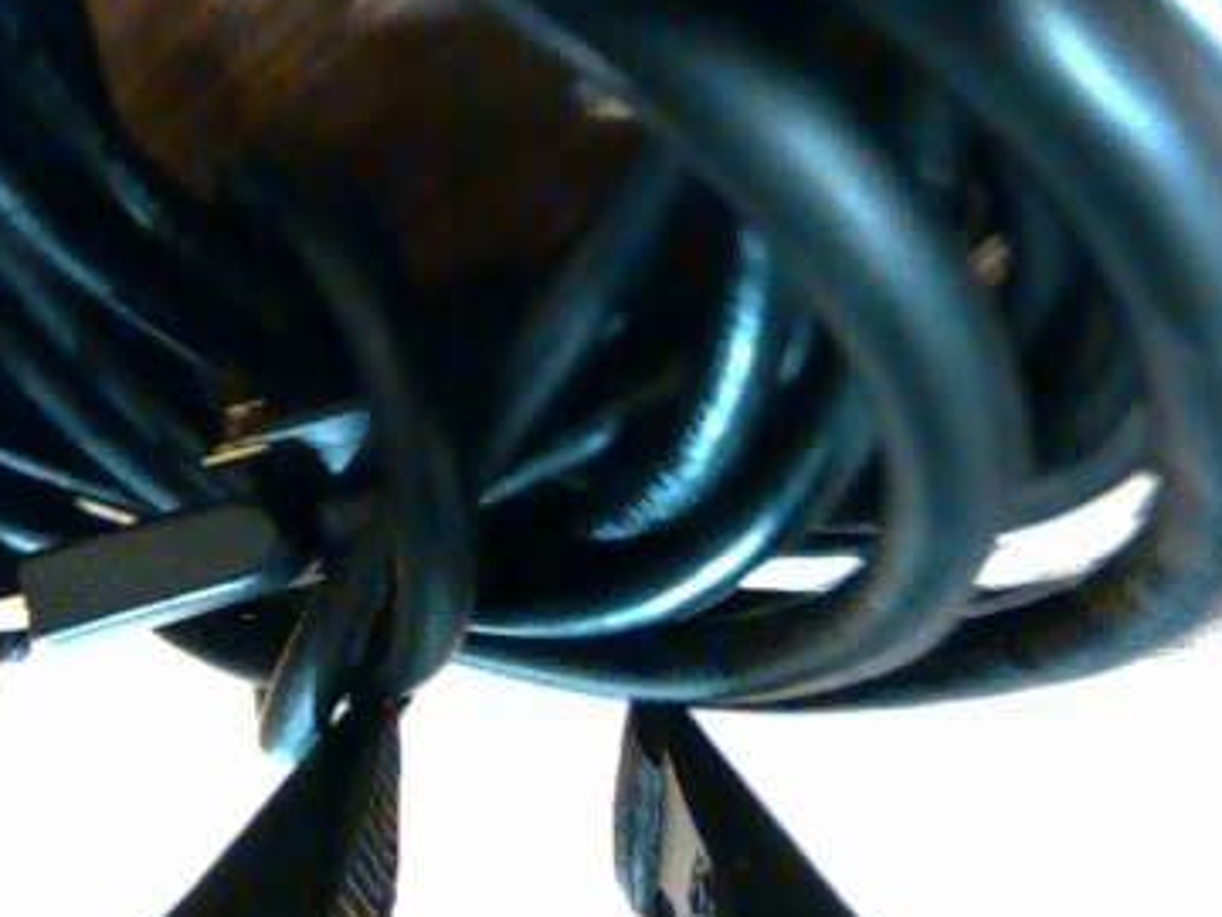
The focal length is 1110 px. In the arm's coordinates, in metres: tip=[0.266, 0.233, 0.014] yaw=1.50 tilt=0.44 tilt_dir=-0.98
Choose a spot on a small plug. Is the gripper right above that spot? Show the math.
Small plug: pixel (130, 579)
Spot straight below the gripper: (612, 535)
Gap right in the picture ≈ -0.037 m
Gap up in the picture ≈ 0.009 m, after correcting for the viewing angle (in raw pixels, the point is below the landing spot)
Picture right, in the arm's axes = (cos(yaw), sin(yaw)) = (cos(1.50), sin(1.50)) = (0.071, 0.997)
Picture up, in the arm's axes = (-sin(yaw), cos(yaw)) = (-0.997, 0.071)
Move = gap right · picture right + gap up · picture up = -0.037 · (0.071, 0.997) + 0.009 · (-0.997, 0.071) = (-0.012, -0.036) m
Target = tip + move = (0.266, 0.233) + (-0.012, -0.036) = (0.254, 0.197) m
Length of the move = √((-0.012)² + (-0.036)²) = 0.038 m
Lined up (within 0.02 m)? 0.038 ≥ 0.02, so no
